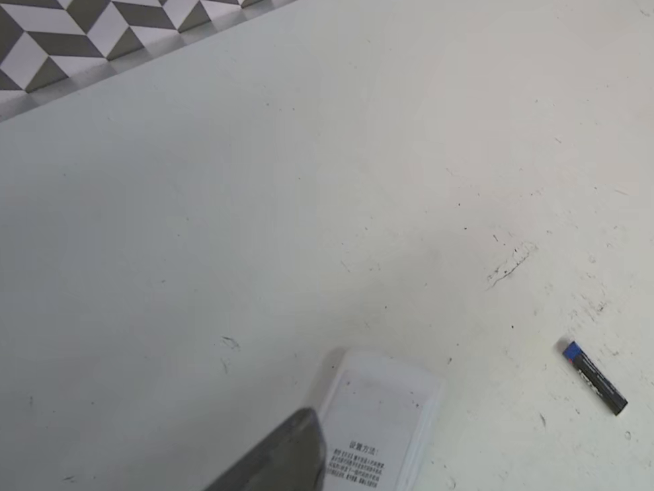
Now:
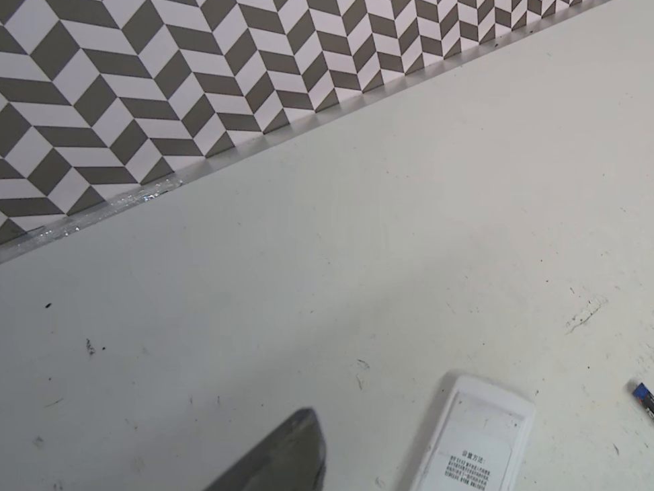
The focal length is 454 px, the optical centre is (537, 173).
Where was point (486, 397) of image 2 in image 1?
[381, 374]
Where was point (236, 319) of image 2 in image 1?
[58, 299]
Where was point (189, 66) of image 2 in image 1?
out of view
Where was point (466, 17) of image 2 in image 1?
out of view
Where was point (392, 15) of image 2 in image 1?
out of view
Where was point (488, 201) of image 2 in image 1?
[397, 136]
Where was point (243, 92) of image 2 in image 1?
[57, 3]
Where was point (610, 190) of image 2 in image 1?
[544, 119]
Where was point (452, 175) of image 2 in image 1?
[354, 106]
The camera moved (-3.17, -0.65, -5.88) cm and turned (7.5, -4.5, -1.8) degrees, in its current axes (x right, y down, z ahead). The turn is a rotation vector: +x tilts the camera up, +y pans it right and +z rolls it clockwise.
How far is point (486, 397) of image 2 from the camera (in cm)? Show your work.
Match in image 1: (381, 374)
Lens distortion: small, but non-square pixels can throw off triangulation
Depth by eye ~ 27.7 cm
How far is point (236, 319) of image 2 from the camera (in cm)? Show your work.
Match in image 1: (58, 299)
Lens distortion: small, but non-square pixels can throw off triangulation
Depth by eye ~ 30.9 cm
